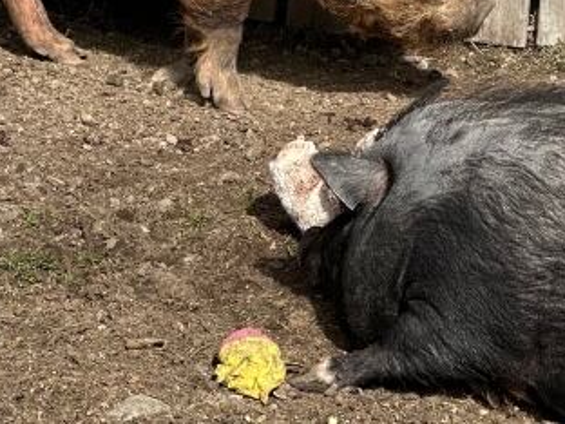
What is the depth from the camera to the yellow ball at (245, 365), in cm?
438.3
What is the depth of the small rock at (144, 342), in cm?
455.1
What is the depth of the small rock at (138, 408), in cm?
423.0
